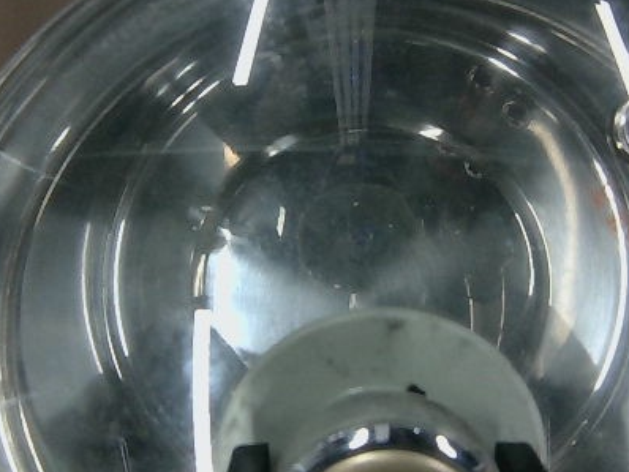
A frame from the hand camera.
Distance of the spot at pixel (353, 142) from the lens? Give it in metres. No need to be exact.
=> 0.27 m.
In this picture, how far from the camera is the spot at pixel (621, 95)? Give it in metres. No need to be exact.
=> 0.21 m.
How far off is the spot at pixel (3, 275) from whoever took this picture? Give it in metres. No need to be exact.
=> 0.20 m.
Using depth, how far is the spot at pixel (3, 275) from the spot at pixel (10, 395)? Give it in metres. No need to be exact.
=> 0.03 m.
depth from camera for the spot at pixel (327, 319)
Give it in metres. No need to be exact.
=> 0.16 m.
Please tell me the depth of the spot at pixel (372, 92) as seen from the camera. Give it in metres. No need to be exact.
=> 0.25 m.
